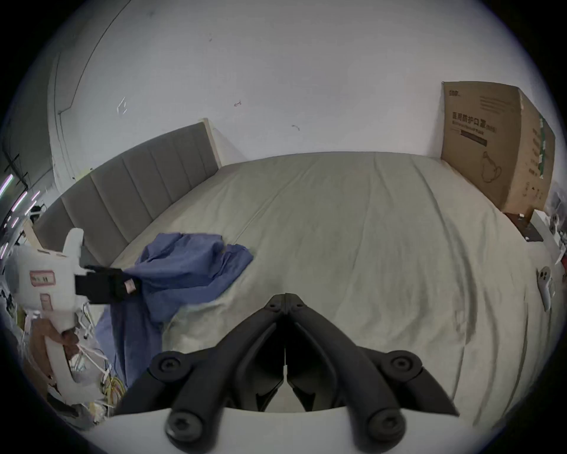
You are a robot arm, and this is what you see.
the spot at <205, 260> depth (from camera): 0.31 metres
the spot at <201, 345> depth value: 0.20 metres
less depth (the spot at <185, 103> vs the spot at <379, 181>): The spot at <379, 181>
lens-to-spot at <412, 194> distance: 0.41 metres
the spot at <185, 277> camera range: 0.28 metres
